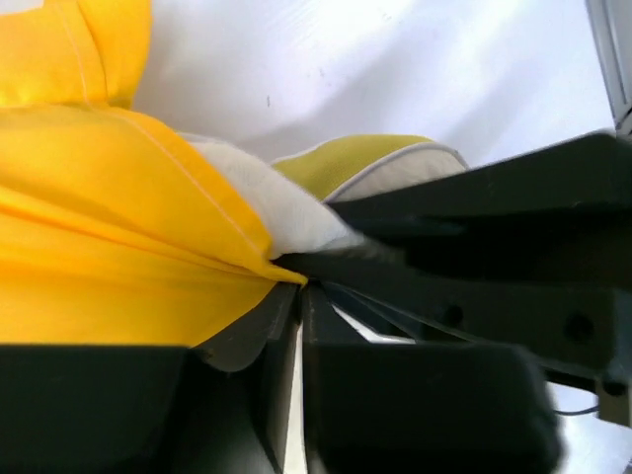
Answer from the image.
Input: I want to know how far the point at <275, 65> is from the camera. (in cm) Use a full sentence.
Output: The distance from the camera to the point at <275, 65> is 25.8 cm.
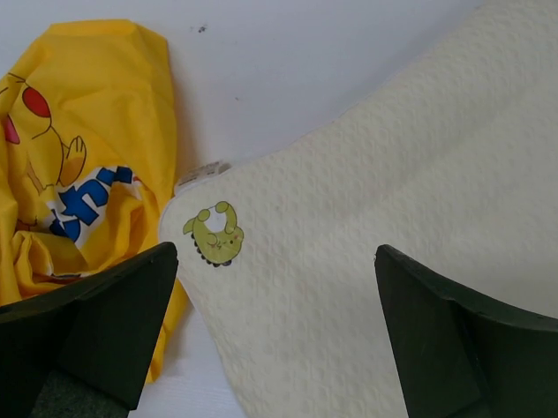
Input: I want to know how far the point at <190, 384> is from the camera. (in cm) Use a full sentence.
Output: The distance from the camera to the point at <190, 384> is 39.4 cm.
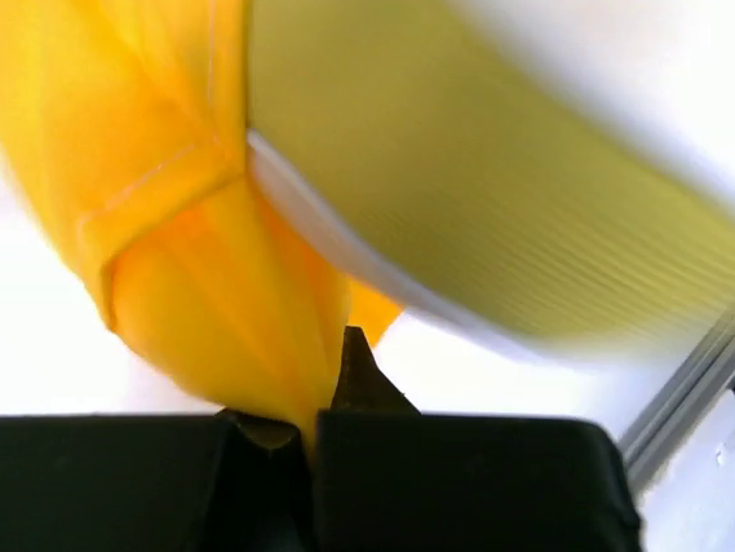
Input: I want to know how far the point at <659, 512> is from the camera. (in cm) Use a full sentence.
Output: The distance from the camera to the point at <659, 512> is 37.8 cm.
